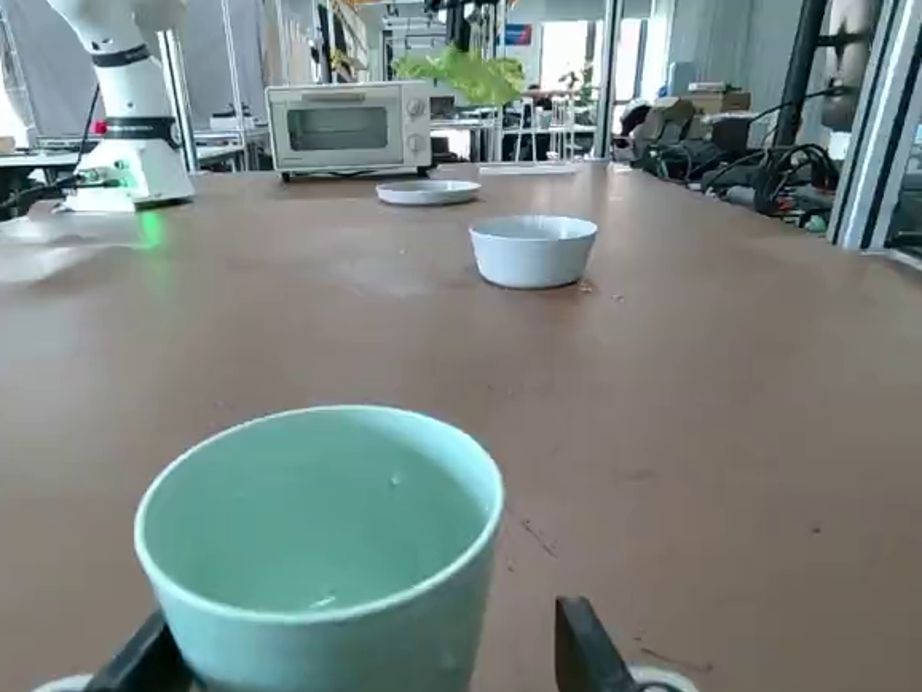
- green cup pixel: <318, 566>
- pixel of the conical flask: no conical flask in this image
